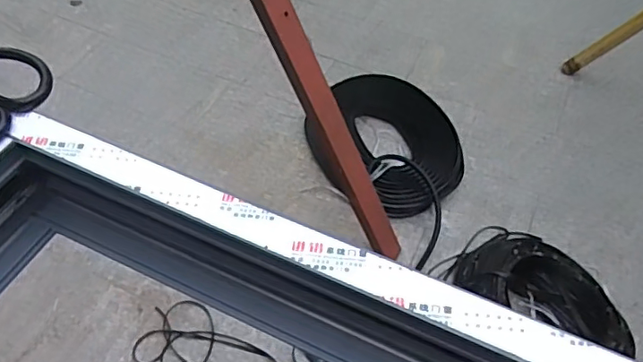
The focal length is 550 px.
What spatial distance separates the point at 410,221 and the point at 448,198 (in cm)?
16.0

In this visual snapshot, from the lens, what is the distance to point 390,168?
1.81 metres

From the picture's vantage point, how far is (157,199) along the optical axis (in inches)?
14.42

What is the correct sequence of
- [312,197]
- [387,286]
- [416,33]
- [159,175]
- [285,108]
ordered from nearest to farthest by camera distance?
[387,286] < [159,175] < [312,197] < [285,108] < [416,33]

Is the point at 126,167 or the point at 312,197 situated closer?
the point at 126,167

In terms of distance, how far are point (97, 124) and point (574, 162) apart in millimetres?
1715

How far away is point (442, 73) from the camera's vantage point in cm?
221.2

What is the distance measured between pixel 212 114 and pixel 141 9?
0.73m

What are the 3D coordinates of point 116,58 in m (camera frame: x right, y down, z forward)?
(-0.817, -0.488, 2.197)

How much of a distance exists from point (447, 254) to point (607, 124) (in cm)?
95.5

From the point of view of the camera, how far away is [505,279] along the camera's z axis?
1.48 metres

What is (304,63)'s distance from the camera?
50.85 inches

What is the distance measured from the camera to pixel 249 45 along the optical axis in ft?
7.41

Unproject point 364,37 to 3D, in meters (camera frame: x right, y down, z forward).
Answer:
(0.182, -0.613, 2.350)

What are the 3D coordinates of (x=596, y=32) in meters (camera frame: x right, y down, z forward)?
(1.232, -0.663, 2.463)

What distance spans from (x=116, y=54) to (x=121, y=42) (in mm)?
64

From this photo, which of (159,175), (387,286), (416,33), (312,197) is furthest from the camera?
(416,33)

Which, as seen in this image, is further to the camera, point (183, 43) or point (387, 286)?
point (183, 43)

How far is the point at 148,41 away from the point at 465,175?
1.38m

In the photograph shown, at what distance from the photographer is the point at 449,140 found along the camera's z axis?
6.148ft

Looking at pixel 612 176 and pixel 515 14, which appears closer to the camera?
pixel 612 176

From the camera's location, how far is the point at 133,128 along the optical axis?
1.98 m

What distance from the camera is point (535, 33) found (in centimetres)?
249.9
